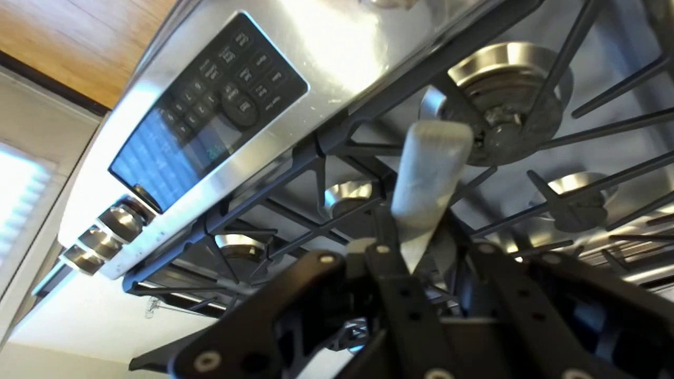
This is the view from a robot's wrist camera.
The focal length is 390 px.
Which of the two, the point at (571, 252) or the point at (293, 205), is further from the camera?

The point at (571, 252) sits farther back.

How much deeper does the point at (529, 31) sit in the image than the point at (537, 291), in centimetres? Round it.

Looks like 21 centimetres.

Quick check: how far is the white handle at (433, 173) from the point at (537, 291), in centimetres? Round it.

It comes to 5 centimetres.

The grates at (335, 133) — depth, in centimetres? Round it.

Close to 36 centimetres.

